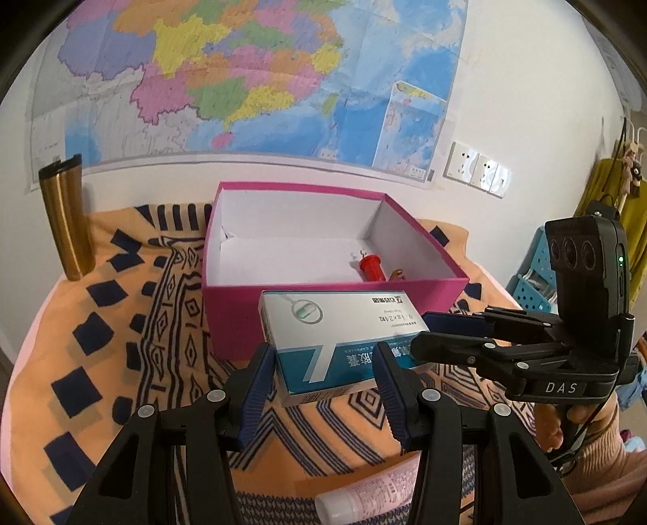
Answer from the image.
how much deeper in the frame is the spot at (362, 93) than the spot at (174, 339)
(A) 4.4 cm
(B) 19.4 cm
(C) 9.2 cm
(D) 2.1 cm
(C)
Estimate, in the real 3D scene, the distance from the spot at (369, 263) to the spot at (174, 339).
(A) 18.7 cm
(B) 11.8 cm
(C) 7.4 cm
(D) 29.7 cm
(D)
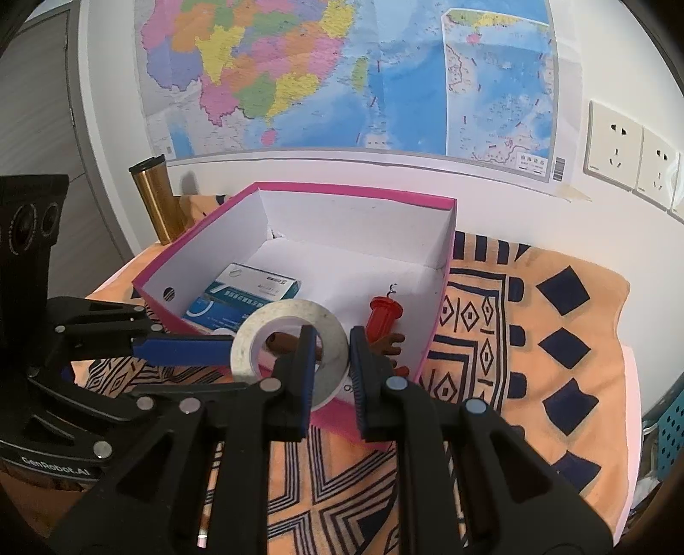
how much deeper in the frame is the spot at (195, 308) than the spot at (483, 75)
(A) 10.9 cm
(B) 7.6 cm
(A)
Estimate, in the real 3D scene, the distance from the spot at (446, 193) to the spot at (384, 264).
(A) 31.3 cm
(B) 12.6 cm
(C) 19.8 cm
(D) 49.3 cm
(B)
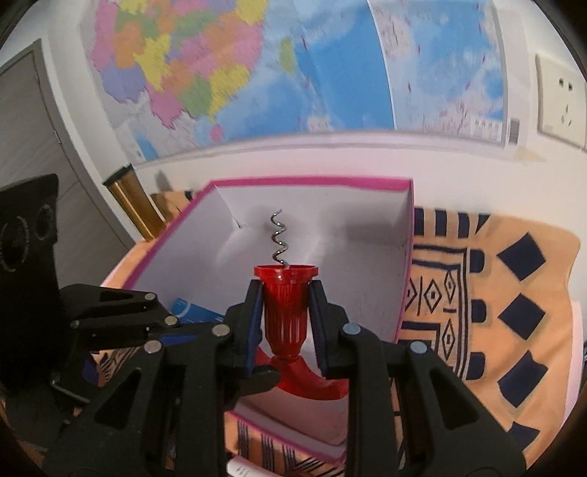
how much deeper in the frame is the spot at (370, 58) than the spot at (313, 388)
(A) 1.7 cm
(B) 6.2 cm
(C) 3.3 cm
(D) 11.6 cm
(B)
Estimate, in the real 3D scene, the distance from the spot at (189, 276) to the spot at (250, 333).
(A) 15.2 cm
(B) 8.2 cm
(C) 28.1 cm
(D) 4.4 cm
(C)
